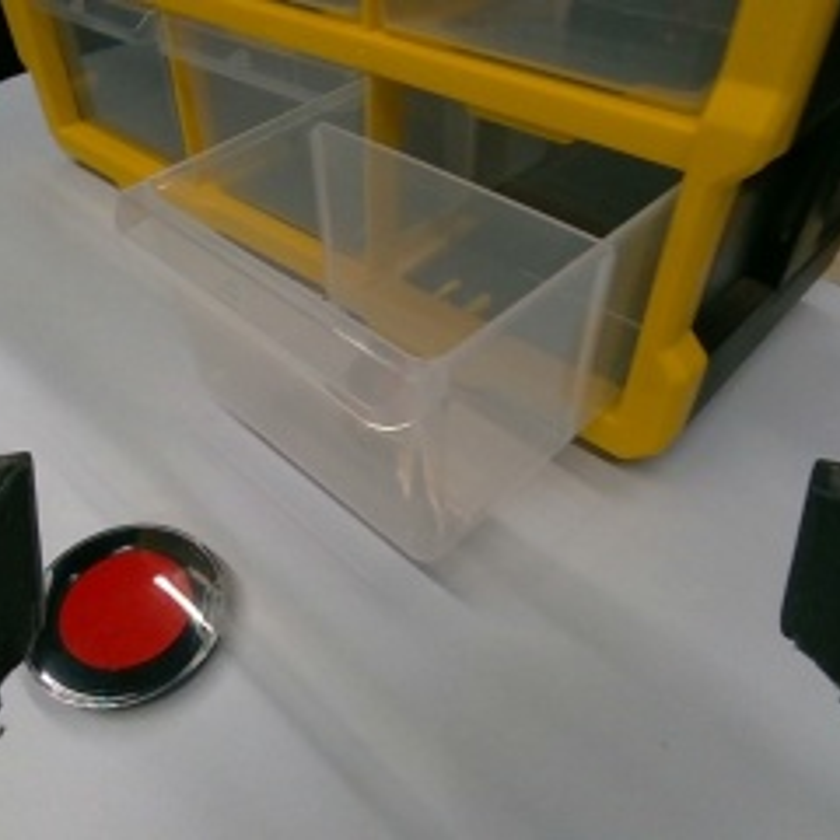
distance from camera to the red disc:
23 cm
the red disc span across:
4 cm
